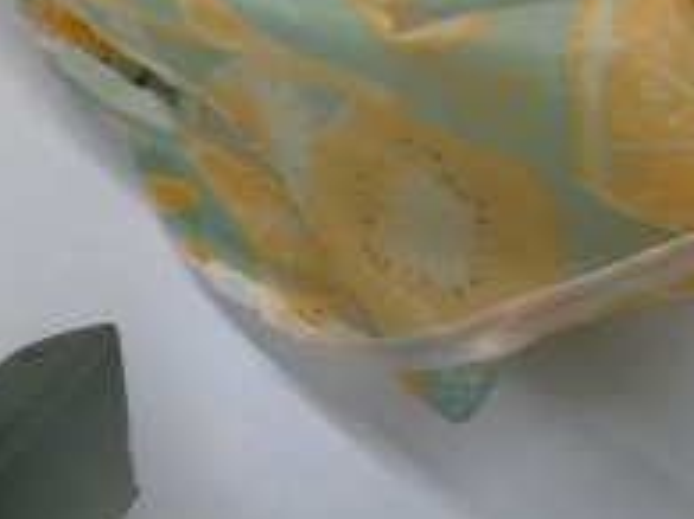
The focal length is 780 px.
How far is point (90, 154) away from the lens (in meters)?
0.21

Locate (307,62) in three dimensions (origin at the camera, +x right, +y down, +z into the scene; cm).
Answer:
(-0.6, -2.9, 11.8)

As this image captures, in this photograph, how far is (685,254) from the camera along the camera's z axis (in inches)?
3.85

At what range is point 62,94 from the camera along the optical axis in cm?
21.7

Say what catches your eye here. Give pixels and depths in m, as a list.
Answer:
- yellow lemon-print fabric bag [500, 151]: 0.107 m

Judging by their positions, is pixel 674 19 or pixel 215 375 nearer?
pixel 674 19

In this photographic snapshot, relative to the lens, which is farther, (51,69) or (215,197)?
(51,69)

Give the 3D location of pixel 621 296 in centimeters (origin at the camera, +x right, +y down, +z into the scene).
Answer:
(3.8, 0.5, 10.5)

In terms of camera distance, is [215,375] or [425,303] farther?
[215,375]

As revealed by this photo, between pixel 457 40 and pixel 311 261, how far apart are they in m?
0.07

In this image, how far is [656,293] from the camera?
0.10 m

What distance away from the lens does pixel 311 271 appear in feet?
0.53

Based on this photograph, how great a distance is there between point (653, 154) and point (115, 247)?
140 millimetres

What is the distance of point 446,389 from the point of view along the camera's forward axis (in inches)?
5.26

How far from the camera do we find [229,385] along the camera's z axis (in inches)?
7.10

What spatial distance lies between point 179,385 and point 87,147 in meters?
0.07

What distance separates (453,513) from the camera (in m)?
0.16

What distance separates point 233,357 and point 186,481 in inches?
1.18
